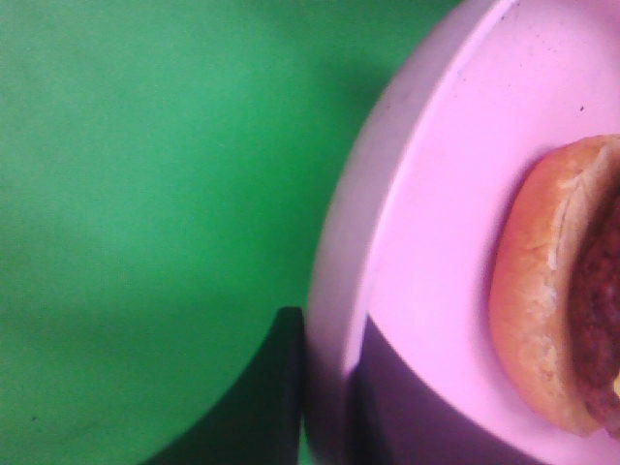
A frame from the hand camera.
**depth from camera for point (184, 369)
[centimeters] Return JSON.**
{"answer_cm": 21.4}

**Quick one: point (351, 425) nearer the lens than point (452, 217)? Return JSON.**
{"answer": true}

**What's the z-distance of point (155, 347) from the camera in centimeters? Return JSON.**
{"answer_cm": 20.3}

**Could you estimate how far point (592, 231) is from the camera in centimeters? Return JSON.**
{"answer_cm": 15.2}

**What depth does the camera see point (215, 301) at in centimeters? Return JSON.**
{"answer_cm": 21.3}

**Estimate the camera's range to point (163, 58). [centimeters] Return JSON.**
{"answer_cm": 17.3}

